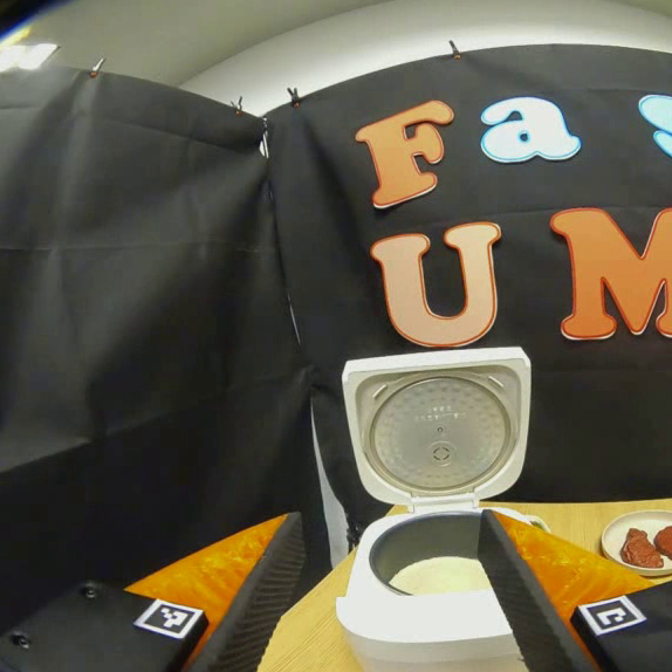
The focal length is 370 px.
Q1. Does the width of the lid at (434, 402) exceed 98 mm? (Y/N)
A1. Y

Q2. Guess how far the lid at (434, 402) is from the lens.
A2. 18.3 in

